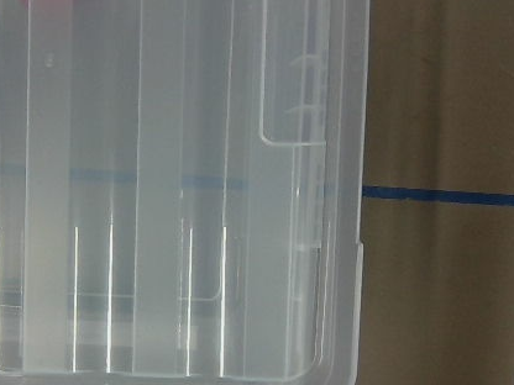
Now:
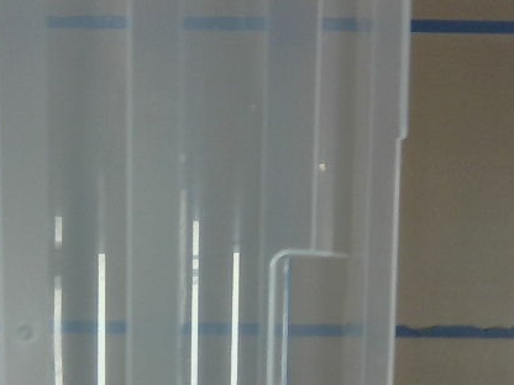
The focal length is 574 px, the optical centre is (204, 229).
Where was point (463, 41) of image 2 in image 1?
out of view
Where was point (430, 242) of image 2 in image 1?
out of view
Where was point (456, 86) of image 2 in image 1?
out of view
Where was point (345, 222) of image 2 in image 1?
out of view
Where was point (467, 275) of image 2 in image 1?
out of view
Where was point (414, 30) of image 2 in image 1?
out of view
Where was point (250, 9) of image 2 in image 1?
out of view
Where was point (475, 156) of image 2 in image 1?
out of view
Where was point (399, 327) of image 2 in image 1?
out of view
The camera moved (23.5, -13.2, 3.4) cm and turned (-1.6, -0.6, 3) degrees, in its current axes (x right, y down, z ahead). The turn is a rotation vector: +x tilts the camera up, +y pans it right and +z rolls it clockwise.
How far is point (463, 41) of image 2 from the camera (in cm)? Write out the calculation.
Same point in image 1: out of view, so can't triangulate
Depth by eye ≈ 43.4 cm
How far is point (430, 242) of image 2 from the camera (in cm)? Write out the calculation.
Same point in image 1: out of view, so can't triangulate
Depth by eye ≈ 45.0 cm
